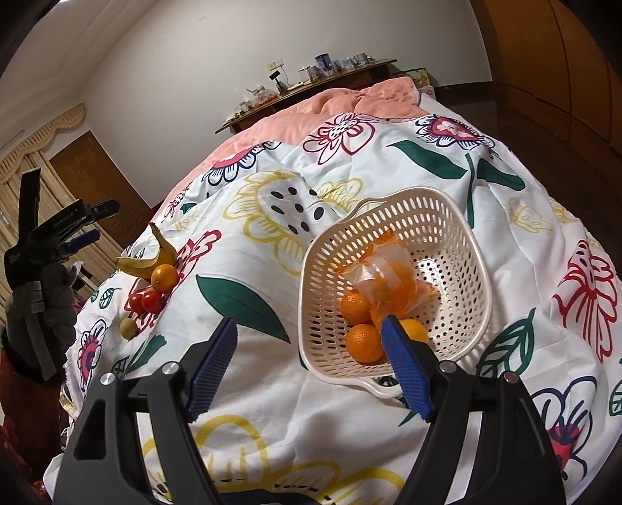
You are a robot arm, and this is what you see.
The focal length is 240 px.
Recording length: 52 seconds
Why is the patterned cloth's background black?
It isn't; it's white.
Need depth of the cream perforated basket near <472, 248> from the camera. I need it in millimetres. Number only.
146
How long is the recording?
52 seconds
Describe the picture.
Black gripper jaws with blue pads face a flower-patterned cloth holding a basket of orange fruit and a small group of other fruit, while a gloved hand holds another gripper at the left.
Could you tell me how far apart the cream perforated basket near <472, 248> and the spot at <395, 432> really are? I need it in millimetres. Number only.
139
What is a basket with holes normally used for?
It is used to hold, rinse or drain items such as fruit.
